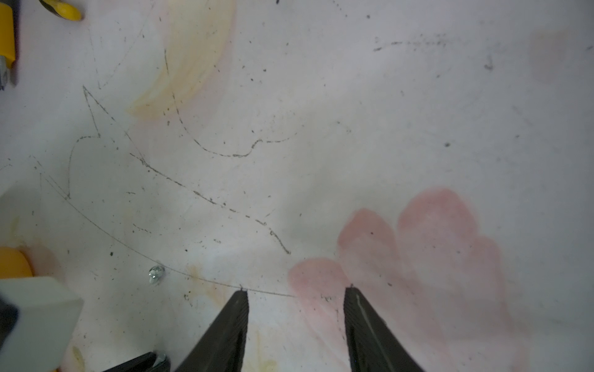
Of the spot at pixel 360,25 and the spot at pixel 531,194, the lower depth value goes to the spot at pixel 531,194.
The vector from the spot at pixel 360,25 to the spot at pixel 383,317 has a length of 147 millimetres.
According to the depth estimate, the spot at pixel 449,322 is 102 millimetres from the camera.
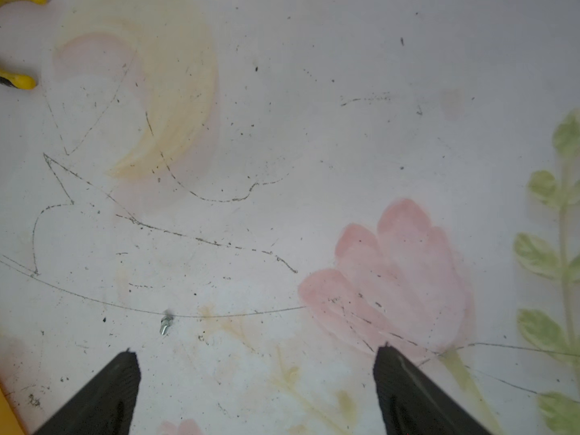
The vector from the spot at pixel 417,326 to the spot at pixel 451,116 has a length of 136 millimetres.
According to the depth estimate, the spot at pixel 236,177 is 208 millimetres from the camera.
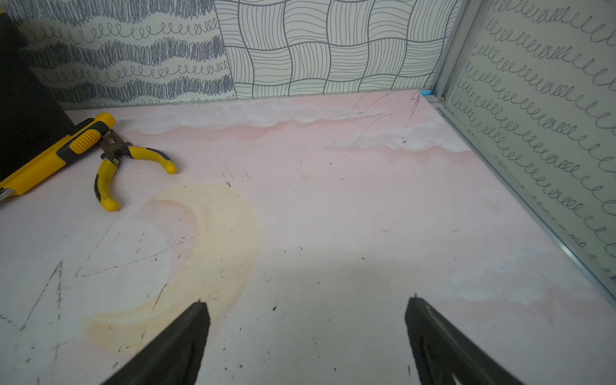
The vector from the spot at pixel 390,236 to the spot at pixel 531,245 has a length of 125 millimetres.
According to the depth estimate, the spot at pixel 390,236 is 207 millimetres from the camera.
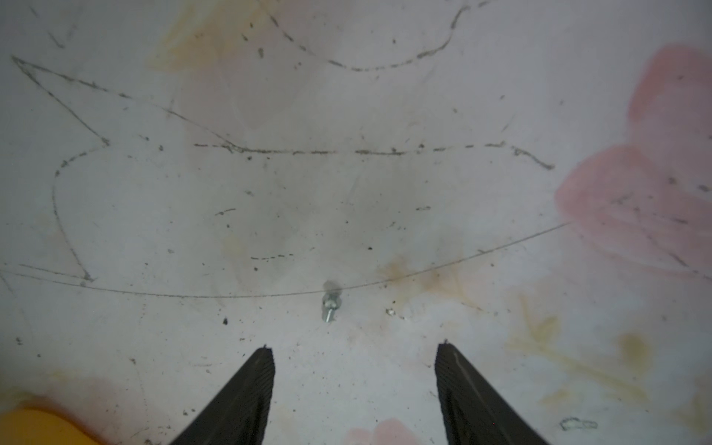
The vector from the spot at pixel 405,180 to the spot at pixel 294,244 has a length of 60 millimetres.
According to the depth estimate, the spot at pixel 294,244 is 124 millimetres from the camera.
